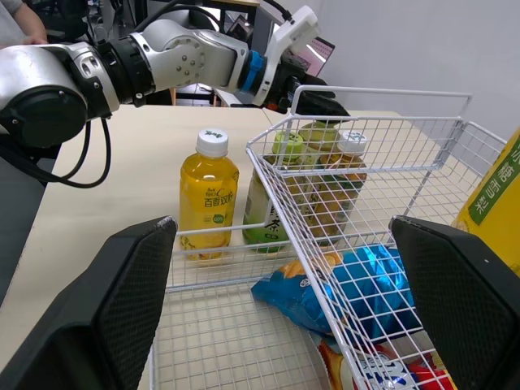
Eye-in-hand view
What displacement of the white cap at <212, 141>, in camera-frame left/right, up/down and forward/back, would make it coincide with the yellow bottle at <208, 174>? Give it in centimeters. 0.6 cm left, 2.8 cm down and 1.6 cm forward
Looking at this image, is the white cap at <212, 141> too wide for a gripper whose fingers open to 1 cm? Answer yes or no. Yes
